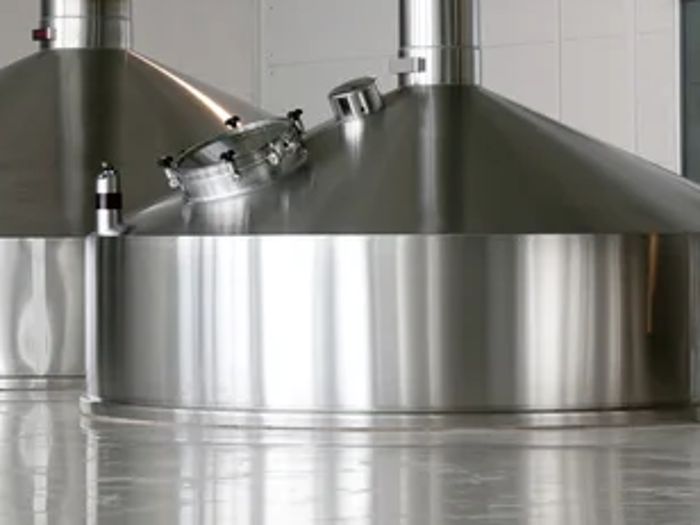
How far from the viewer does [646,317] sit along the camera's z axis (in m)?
9.81

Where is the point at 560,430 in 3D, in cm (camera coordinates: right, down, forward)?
(82, 66, 956)

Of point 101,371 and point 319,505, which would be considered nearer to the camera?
point 319,505

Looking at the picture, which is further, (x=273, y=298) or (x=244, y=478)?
(x=273, y=298)

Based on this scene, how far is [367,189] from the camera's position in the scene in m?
9.84

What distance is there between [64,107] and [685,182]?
11.1 feet

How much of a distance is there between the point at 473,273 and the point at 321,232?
24.4 inches

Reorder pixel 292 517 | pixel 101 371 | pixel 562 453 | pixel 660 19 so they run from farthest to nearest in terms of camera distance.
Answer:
pixel 660 19, pixel 101 371, pixel 562 453, pixel 292 517

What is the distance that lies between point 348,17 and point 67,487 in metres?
13.1

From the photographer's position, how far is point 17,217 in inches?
464

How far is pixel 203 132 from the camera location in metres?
12.5

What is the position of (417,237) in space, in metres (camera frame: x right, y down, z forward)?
(0.26, -0.10, 9.50)

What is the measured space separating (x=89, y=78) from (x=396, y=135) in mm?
2817

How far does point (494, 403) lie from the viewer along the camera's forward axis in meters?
9.60

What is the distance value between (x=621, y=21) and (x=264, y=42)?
15.9 feet

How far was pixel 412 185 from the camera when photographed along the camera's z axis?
9.87 m

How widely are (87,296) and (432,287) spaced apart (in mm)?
1919

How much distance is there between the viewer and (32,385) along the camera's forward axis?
11.8m

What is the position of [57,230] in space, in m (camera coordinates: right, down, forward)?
(-1.41, -0.15, 11.75)

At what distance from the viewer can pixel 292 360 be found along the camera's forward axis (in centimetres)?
964

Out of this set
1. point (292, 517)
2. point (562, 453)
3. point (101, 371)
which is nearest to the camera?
point (292, 517)

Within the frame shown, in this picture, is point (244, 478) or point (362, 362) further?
point (362, 362)

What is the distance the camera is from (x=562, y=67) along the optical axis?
18216 mm
